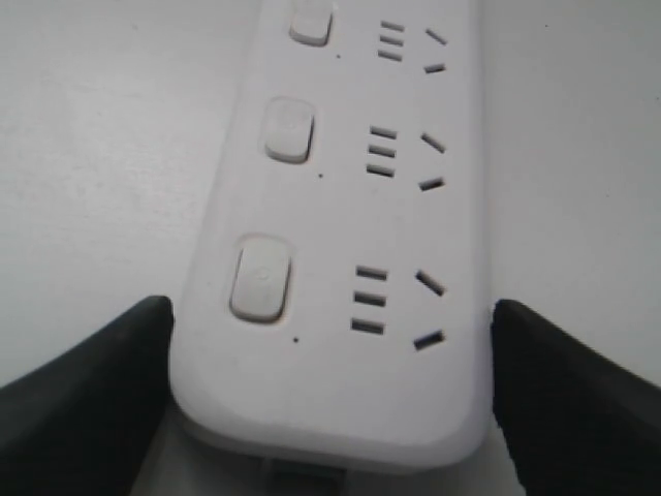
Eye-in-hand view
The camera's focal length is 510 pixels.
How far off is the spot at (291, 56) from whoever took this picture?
12.6 centimetres.
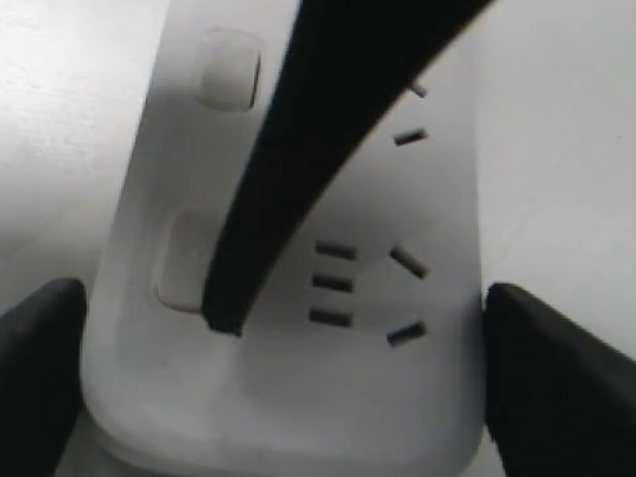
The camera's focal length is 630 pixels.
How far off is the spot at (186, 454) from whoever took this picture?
9.1 centimetres.
